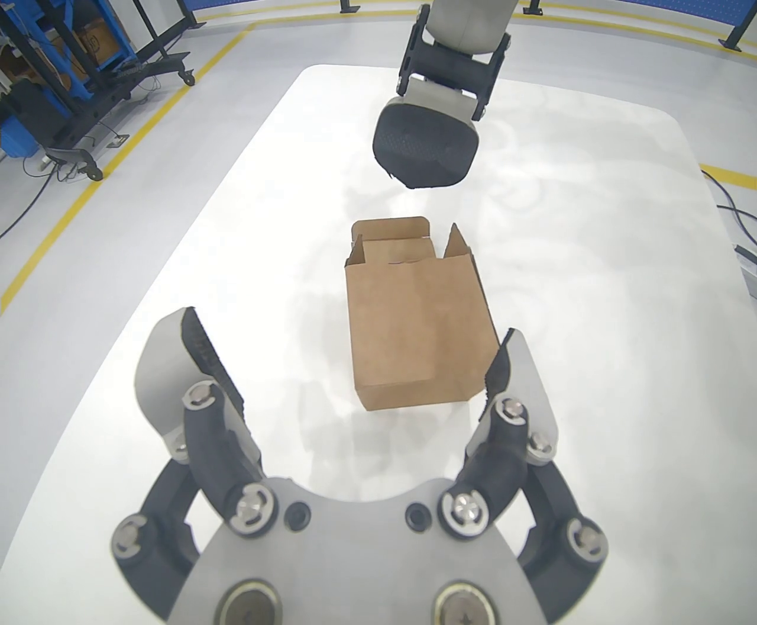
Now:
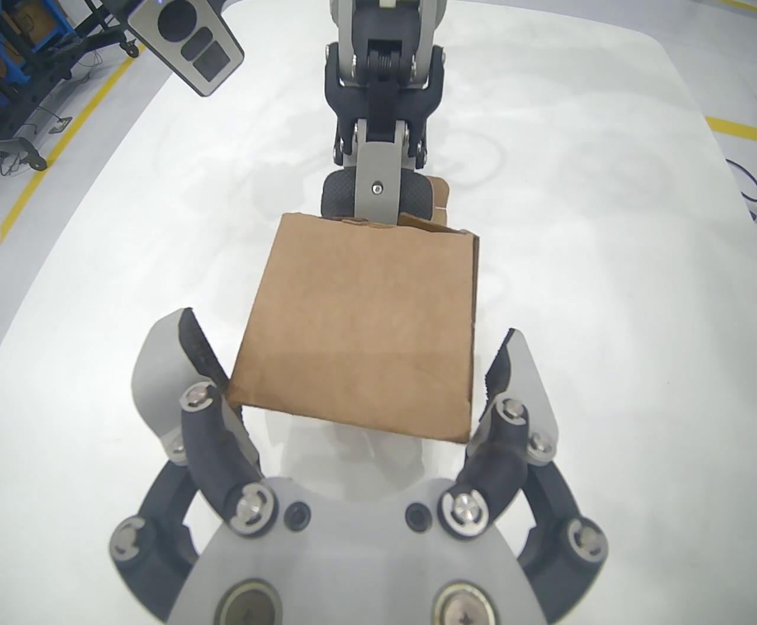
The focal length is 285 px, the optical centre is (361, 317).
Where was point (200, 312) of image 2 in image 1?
[291, 328]
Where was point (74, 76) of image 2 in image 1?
[133, 97]
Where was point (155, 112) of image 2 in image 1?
[247, 160]
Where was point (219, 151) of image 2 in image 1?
[303, 200]
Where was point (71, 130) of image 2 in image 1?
[128, 147]
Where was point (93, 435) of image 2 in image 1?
hidden
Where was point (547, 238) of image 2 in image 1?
[567, 290]
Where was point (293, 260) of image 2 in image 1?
[393, 301]
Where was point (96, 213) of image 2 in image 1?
[202, 241]
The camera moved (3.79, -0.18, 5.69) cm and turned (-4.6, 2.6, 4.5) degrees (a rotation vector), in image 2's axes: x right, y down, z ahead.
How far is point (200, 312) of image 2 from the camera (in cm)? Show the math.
Same point in image 1: (291, 328)
Lens distortion: small
Without the rotation = (291, 328) rotated by (4.6, -2.6, -4.5) degrees = (277, 311)
Parallax in x = 277 - 200 = 77 px
Pixels from centre = 277 - 361 = -84 px
Depth = (focal length * move right - pixels from centre * move ahead) / parallax = (285 * 3.79 - (-84) * 5.69) / 77 = (1080.15 - (-477.96)) / 77 = 1558.11 / 77 = 20.2 cm
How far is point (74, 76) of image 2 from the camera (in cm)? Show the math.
Same point in image 1: (133, 97)
Lens distortion: too large to triangulate
Estimated depth ~ 162.3 cm
